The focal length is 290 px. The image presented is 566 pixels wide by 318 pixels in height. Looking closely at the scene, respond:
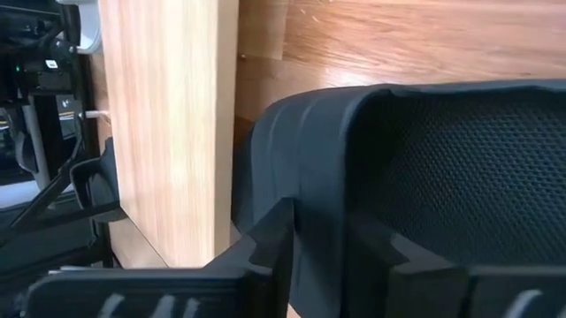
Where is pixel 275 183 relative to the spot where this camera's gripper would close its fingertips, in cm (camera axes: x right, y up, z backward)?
(-1.6, 0.9, -1.2)

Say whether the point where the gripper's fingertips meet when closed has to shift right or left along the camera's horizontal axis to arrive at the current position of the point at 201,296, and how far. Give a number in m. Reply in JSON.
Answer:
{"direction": "left", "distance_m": 0.021}

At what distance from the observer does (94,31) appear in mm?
353

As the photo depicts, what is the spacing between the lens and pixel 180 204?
0.203 metres

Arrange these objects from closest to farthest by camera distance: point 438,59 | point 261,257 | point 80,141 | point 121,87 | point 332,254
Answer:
point 261,257 < point 332,254 < point 438,59 < point 121,87 < point 80,141

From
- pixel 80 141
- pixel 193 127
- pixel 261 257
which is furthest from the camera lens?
pixel 80 141

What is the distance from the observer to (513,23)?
99mm

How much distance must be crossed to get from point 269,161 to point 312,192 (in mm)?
33

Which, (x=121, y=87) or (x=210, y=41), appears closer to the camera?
(x=210, y=41)

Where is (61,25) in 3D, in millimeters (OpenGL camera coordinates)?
(-378, 224, -473)

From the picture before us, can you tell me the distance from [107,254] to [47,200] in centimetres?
17.4

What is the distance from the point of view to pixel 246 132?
0.207 meters

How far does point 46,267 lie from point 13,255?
5.6 centimetres

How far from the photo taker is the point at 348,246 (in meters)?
0.084

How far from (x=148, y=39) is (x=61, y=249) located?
1.942ft

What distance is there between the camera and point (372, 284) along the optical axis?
0.067 metres

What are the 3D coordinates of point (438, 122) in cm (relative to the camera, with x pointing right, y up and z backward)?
(5.6, 1.4, -10.6)

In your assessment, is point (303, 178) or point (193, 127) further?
point (193, 127)

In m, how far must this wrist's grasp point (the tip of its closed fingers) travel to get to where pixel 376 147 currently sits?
0.036

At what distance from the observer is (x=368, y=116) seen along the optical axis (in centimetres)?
11.3

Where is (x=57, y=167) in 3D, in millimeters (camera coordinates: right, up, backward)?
(-671, -22, -827)

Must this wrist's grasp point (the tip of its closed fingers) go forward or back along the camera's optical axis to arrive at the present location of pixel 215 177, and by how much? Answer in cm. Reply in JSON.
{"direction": "forward", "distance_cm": 5.5}

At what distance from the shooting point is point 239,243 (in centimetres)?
6.9

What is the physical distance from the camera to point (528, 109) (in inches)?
3.64

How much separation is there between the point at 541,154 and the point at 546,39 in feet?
0.125

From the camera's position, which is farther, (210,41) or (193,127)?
(193,127)

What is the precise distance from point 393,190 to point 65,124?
985mm
